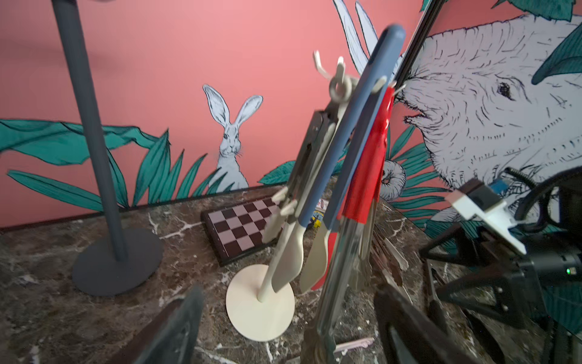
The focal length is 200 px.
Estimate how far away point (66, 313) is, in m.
0.319
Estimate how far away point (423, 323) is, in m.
0.067
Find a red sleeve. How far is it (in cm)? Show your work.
Pixel: (365, 175)
Endpoints: (363, 150), (384, 158)
Apparent span = sqrt((384 - 363)^2 + (158 - 150)^2) = 22 px
Real span: about 2.1 cm
Distance from the camera = focal length * real span / apparent span = 200 * 2.1 / 22 = 19.1 cm
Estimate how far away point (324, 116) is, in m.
0.188
